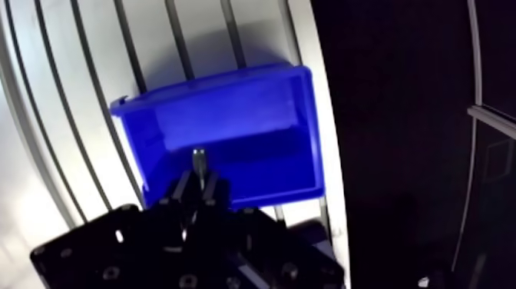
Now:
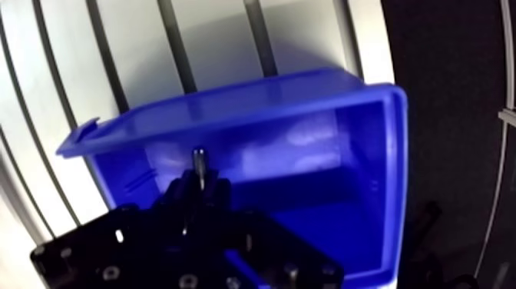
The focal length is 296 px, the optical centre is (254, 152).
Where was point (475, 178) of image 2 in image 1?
[447, 172]
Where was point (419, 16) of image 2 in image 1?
[389, 21]
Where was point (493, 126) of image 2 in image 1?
[462, 122]
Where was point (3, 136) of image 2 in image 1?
[37, 115]
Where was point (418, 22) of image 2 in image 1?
[388, 26]
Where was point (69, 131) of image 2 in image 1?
[99, 107]
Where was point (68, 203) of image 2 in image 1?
[90, 167]
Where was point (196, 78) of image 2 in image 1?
[194, 70]
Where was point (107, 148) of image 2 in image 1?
[146, 106]
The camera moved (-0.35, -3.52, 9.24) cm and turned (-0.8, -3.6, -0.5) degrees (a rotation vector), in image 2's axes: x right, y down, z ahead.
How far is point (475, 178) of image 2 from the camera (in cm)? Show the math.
Same point in image 1: (447, 172)
Lens distortion: too large to triangulate
Depth by eye ≈ 119.4 cm
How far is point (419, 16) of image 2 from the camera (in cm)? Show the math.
Same point in image 1: (389, 21)
Lens distortion: too large to triangulate
Depth by eye ≈ 92.7 cm
